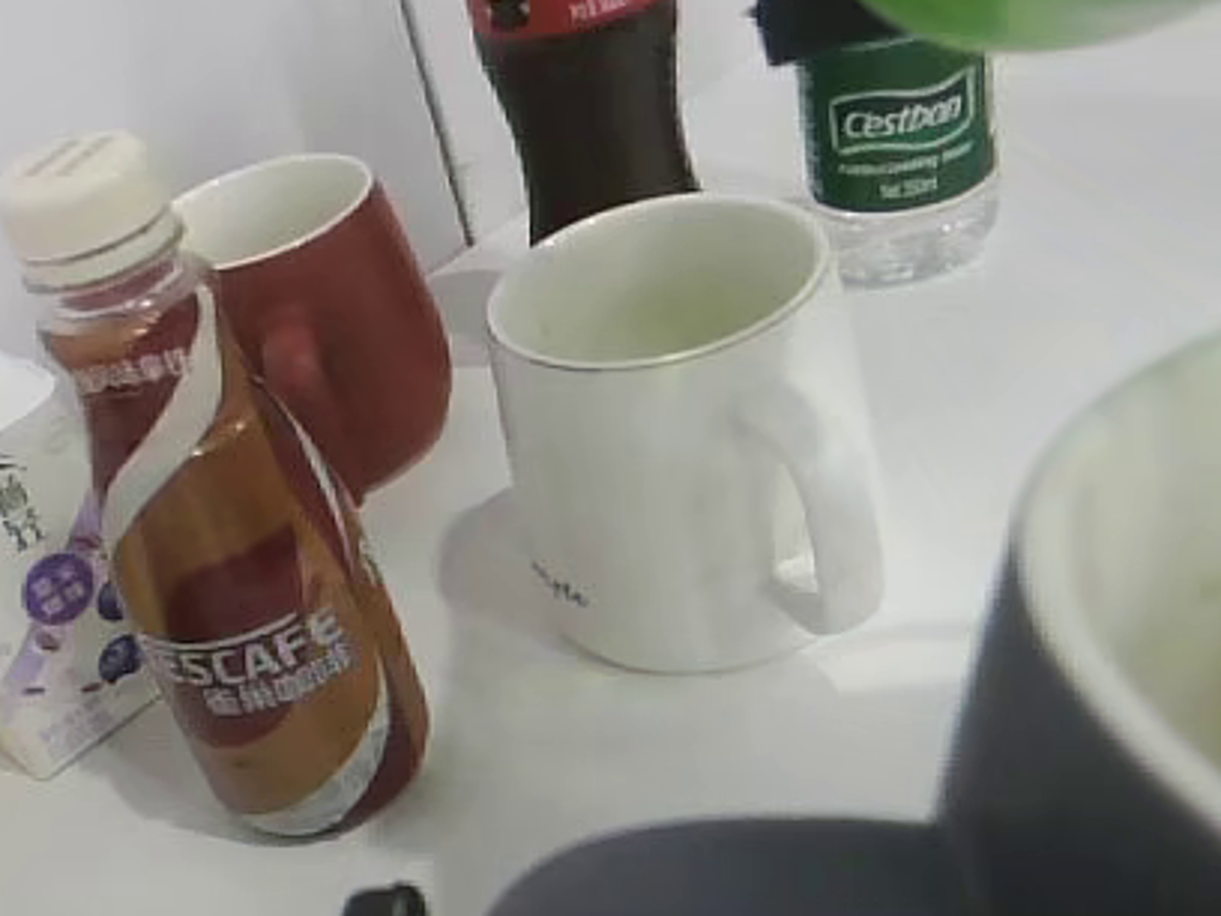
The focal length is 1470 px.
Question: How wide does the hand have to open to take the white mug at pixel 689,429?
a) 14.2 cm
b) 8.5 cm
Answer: b) 8.5 cm

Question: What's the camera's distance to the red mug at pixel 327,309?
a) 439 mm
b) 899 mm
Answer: a) 439 mm

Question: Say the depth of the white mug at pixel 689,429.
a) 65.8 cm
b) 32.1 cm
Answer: b) 32.1 cm

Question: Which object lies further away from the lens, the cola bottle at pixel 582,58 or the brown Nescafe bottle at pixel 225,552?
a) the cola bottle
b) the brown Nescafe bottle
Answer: a) the cola bottle

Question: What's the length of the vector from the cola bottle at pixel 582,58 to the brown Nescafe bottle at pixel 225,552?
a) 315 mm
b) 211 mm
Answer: b) 211 mm

